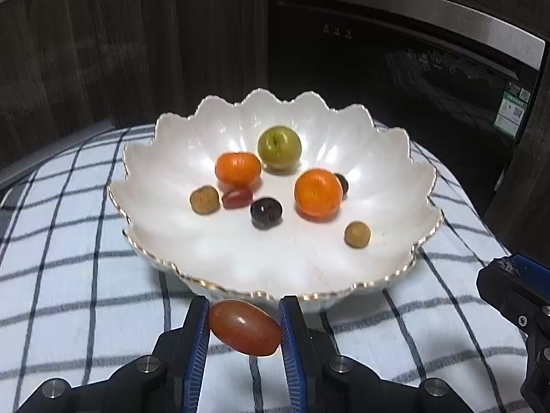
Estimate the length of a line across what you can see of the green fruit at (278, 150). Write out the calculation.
True span ~ 4.7 cm
Endpoints: (257, 150), (301, 150)
Apparent span = 301 - 257 = 44 px
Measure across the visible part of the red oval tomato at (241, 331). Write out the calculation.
True span ~ 1.8 cm
Endpoints: (233, 349), (255, 305)
Apparent span = sqrt((255 - 233)**2 + (349 - 305)**2) = 49 px
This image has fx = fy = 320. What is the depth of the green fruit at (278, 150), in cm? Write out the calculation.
Depth = focal length * true span / apparent span = 320 * 4.7 / 44 = 34.2 cm
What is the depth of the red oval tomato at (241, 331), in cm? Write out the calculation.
Depth = focal length * true span / apparent span = 320 * 1.8 / 49 = 11.8 cm
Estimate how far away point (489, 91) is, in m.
0.357
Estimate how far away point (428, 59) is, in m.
0.419
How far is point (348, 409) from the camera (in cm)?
6.2
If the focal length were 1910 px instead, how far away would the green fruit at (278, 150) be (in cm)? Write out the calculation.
Depth = focal length * true span / apparent span = 1910 * 4.7 / 44 = 204.0 cm
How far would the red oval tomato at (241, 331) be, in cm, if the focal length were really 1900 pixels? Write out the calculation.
Depth = focal length * true span / apparent span = 1900 * 1.8 / 49 = 69.8 cm
